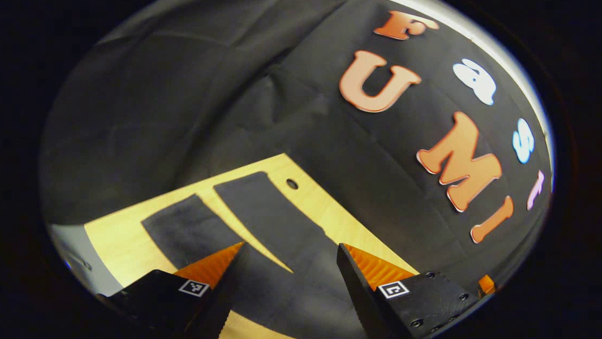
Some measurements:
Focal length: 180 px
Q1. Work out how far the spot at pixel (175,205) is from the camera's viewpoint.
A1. I'd say 10.9 inches.

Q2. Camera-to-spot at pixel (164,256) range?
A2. About 7.4 inches from the camera.

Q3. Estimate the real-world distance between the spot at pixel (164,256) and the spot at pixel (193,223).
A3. It comes to 4.2 inches.

